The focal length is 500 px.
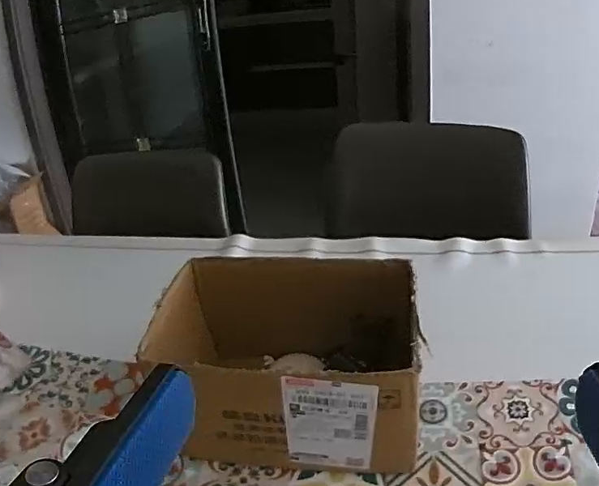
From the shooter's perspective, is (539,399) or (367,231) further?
(367,231)

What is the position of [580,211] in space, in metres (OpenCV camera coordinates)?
(0.985, -0.108, 1.562)

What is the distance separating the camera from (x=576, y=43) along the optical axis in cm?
125.9

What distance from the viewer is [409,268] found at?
466 millimetres

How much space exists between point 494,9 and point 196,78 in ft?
3.42

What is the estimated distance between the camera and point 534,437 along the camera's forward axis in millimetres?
437

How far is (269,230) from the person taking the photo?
7.393 ft

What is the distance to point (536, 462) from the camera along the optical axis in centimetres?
41.4

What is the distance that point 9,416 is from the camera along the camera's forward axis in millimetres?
545

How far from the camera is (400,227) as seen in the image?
933mm

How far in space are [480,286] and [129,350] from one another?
48.8cm

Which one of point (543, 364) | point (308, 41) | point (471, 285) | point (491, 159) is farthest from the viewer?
point (308, 41)

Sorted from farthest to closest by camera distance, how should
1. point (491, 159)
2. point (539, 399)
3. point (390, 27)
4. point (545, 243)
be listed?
point (390, 27) > point (491, 159) > point (545, 243) > point (539, 399)

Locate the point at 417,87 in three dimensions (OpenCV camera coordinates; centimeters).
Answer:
(35.4, -48.0, 145.0)

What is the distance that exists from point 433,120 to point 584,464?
1264 millimetres

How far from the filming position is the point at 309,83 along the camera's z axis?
3417mm

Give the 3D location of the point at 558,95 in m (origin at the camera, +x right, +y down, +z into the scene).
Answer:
(0.799, -0.465, 1.363)

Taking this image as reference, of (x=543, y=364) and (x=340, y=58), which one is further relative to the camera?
(x=340, y=58)

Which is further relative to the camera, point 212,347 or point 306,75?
point 306,75

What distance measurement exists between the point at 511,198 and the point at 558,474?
57.9cm

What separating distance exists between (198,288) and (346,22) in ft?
4.54

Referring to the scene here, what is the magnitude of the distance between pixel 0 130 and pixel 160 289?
1640 millimetres

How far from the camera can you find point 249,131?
3.39 metres
